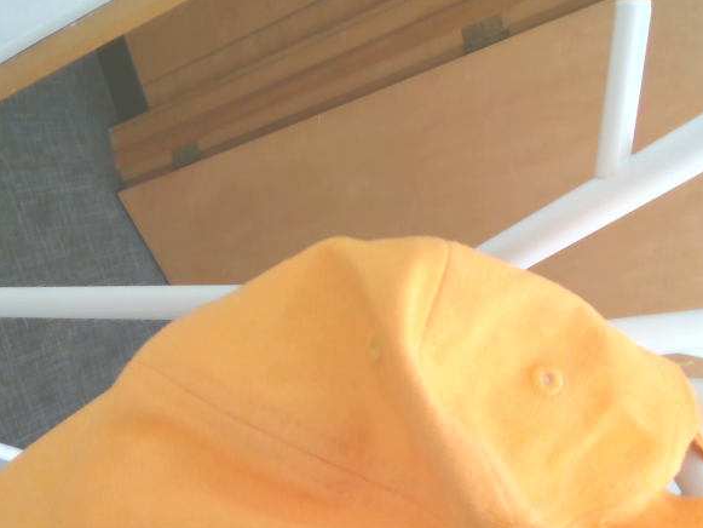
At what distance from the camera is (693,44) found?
1377mm

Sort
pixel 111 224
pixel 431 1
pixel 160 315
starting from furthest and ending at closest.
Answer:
pixel 111 224 → pixel 431 1 → pixel 160 315

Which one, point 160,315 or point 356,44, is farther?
point 356,44

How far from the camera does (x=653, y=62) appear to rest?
4.645ft

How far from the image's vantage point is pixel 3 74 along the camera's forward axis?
0.721 m

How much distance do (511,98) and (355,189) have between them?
1.333 ft

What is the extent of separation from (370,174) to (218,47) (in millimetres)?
513

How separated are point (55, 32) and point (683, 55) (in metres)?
1.156

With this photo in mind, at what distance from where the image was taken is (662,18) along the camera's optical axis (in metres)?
1.386

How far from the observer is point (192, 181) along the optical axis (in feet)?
6.201

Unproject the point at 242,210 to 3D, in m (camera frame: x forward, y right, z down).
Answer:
(1.855, -0.276, -0.137)

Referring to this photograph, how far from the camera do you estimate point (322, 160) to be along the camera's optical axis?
171.5 cm

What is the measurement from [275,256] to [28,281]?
0.574 m

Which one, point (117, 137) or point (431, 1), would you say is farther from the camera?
point (117, 137)

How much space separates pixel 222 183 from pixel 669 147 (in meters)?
1.656

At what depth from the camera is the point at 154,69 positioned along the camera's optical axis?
193.5cm

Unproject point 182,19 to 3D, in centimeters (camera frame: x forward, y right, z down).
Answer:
(186.1, -42.7, -61.6)

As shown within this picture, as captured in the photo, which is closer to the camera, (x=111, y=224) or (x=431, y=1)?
(x=431, y=1)

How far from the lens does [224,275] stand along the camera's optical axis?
195.0 centimetres

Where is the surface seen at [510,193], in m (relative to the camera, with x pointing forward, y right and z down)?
(1.621, 0.349, -0.156)

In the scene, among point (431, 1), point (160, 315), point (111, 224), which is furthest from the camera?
point (111, 224)

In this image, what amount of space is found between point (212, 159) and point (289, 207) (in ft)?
0.785

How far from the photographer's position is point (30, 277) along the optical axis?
1.691m
